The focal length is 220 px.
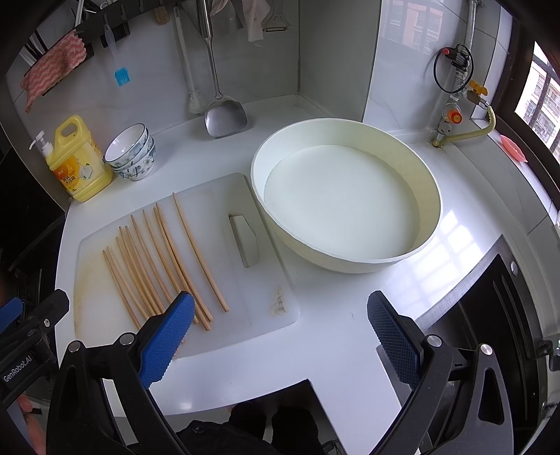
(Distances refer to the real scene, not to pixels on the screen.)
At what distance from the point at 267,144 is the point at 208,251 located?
7.48 inches

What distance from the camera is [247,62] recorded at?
1.295ft

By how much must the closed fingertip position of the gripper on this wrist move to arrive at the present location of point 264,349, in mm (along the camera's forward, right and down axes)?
(110, -22, 99)

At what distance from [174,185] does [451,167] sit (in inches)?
26.55

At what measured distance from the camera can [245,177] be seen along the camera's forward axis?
1.281ft

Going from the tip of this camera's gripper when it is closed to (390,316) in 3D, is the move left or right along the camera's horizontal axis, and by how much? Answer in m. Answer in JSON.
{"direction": "right", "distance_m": 0.046}

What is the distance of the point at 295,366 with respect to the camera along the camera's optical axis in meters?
0.23

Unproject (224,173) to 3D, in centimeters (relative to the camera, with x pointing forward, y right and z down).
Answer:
(40.0, -11.3, -12.9)

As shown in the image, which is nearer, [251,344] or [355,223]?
[251,344]

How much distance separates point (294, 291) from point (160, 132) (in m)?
0.51

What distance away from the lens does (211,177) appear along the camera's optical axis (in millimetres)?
396

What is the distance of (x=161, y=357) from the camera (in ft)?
0.23

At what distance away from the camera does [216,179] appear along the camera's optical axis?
0.38 metres

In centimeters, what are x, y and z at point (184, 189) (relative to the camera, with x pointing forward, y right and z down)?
(36.7, -18.1, -9.2)

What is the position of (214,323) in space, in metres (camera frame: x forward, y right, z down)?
(0.251, -0.085, 0.108)

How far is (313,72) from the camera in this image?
416 millimetres

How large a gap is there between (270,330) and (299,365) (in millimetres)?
58

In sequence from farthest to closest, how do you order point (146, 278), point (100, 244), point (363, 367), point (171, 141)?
point (171, 141) > point (100, 244) > point (146, 278) > point (363, 367)

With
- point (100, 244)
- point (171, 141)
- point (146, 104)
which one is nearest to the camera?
point (100, 244)

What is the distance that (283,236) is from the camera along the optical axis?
0.27 m

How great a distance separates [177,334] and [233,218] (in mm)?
260

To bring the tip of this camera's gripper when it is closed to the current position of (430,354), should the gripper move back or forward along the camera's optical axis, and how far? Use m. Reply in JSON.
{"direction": "back", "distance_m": 0.073}

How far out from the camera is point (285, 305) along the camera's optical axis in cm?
26.5

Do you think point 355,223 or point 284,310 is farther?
point 355,223

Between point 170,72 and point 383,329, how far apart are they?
0.58 meters

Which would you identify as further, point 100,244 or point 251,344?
point 100,244

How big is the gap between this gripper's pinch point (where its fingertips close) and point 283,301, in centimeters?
14.4
